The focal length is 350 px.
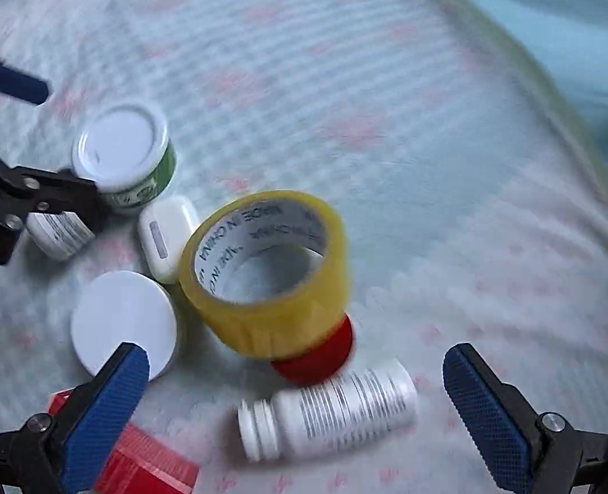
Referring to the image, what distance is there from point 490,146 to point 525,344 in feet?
0.632

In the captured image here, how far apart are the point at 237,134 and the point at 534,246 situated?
287mm

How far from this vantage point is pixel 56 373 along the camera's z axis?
190 mm

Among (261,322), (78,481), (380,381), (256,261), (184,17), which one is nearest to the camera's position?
(78,481)

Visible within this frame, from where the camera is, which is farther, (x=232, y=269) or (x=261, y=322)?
(x=232, y=269)

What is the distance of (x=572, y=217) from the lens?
0.296 metres

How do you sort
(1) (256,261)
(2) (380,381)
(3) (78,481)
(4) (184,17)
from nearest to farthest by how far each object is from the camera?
(3) (78,481)
(2) (380,381)
(1) (256,261)
(4) (184,17)

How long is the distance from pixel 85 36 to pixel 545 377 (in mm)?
573

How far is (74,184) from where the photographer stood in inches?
6.75

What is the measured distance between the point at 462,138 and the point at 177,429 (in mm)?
342

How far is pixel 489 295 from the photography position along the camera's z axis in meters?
0.257

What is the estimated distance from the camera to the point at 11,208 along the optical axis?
10.4 cm

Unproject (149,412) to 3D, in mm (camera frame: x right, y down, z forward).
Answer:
(-103, 111, 198)

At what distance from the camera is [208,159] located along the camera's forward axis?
252 millimetres

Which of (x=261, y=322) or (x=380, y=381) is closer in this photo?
(x=261, y=322)

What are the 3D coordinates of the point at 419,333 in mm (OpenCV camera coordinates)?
(85, 63, 240)

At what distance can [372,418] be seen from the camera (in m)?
0.181

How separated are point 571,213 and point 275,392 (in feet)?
1.150

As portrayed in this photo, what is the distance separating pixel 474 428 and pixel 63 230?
0.782ft

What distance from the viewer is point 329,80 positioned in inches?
11.42

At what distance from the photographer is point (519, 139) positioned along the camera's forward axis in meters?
0.311

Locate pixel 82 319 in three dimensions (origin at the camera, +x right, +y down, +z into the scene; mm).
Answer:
(-131, 43, 172)

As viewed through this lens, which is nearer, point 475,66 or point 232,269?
point 232,269
